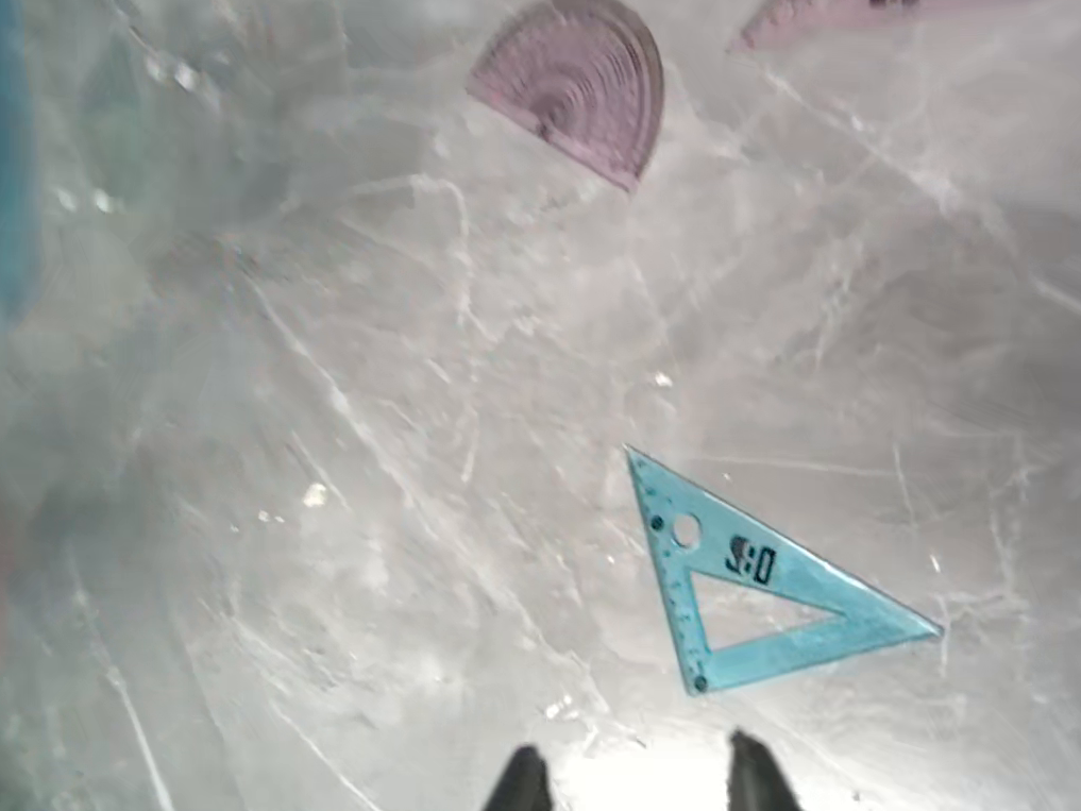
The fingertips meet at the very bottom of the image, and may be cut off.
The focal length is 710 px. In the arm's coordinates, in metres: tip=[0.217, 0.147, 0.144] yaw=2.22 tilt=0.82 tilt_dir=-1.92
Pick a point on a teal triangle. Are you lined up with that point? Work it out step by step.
Teal triangle: at (752, 565)
Going straight down, the gripper lands at: (849, 647)
Offset right in the picture: about -0.028 m
Offset up in the picture: about 0.020 m
Picture right, in the arm's axes = (cos(yaw), sin(yaw)) = (cos(2.22), sin(2.22)) = (-0.605, 0.797)
Picture up, in the arm's axes = (-sin(yaw), cos(yaw)) = (-0.797, -0.605)
Move = offset right * picture right + offset up * picture up = -0.028 * (-0.605, 0.797) + 0.020 * (-0.797, -0.605) = (0.001, -0.034) m
Target = tip + move = (0.217, 0.147) + (0.001, -0.034) = (0.218, 0.113) m
Distance to move = sqrt(0.001^2 + (-0.034)^2) = 0.034 m
Lined up (within 0.02 m)? 0.034 >= 0.02, so no
